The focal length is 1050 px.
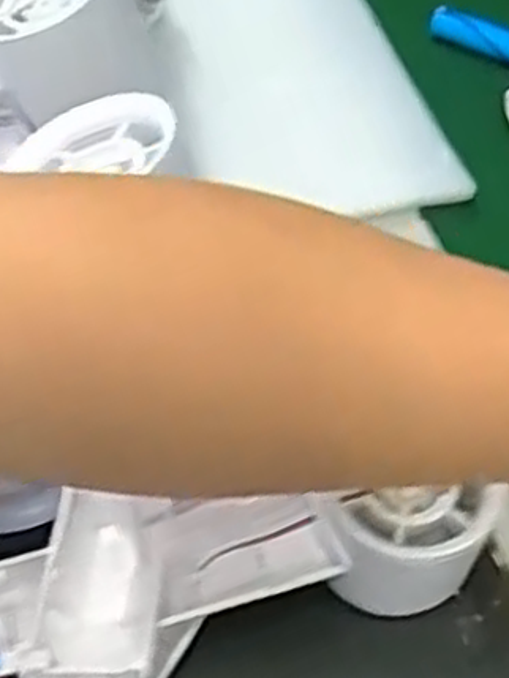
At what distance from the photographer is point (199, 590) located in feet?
1.06

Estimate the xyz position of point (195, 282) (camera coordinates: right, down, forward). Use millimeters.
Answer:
(-12, -12, 221)

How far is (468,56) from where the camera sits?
1.713ft

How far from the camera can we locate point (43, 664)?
11.21 inches

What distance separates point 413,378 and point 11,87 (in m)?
0.21

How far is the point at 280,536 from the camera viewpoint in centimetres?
33.2

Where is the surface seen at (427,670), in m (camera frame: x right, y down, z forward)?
(0.056, 0.106, 0.337)

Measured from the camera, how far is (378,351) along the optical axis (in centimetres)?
23.6

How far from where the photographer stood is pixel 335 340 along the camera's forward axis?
0.23 meters

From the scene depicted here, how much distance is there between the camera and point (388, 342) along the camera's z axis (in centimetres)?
23.5

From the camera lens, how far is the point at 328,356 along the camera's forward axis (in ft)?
0.77

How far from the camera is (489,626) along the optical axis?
1.130 ft

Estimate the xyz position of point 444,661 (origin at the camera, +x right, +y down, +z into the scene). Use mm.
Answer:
(62, 104, 338)

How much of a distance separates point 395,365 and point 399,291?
0.02m
